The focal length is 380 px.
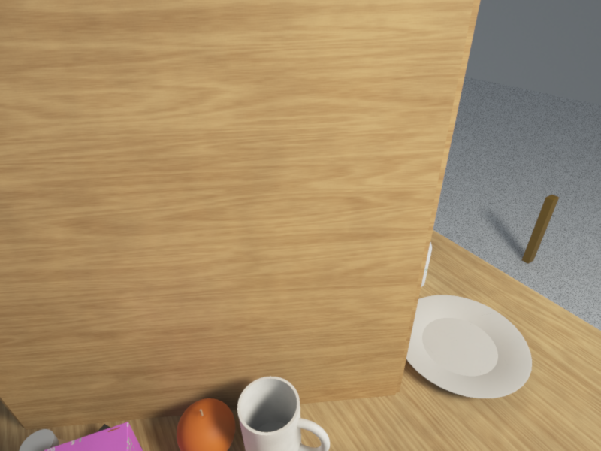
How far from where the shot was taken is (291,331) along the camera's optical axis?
1.437 ft

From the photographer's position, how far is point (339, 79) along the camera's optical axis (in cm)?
28.8

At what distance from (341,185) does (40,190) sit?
0.26 meters

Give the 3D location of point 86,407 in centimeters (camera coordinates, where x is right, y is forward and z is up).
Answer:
(-27.5, 48.5, -23.5)

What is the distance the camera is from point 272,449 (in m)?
0.41

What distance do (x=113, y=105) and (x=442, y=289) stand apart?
24.49 inches

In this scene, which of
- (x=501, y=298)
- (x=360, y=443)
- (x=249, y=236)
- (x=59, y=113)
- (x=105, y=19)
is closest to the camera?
(x=105, y=19)

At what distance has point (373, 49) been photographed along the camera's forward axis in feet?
0.91

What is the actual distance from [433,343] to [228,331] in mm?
344

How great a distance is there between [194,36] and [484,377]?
56.2 cm

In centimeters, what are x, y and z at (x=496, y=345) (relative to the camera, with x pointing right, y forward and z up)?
(30.8, 59.0, -18.8)

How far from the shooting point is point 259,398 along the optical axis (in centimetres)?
46.1

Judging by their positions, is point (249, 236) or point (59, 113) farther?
point (249, 236)

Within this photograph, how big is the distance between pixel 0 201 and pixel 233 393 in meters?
0.34

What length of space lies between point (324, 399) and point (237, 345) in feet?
0.54

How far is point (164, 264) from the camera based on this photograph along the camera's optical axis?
1.213ft

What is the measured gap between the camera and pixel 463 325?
2.049ft

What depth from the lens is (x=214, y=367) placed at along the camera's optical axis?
0.46m

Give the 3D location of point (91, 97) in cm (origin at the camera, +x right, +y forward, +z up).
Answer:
(-15.6, 28.0, 9.5)

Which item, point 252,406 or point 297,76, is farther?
point 252,406

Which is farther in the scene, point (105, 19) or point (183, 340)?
point (183, 340)

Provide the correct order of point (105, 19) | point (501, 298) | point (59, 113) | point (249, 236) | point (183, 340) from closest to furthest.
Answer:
1. point (105, 19)
2. point (59, 113)
3. point (249, 236)
4. point (183, 340)
5. point (501, 298)

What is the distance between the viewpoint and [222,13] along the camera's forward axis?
25.7 centimetres
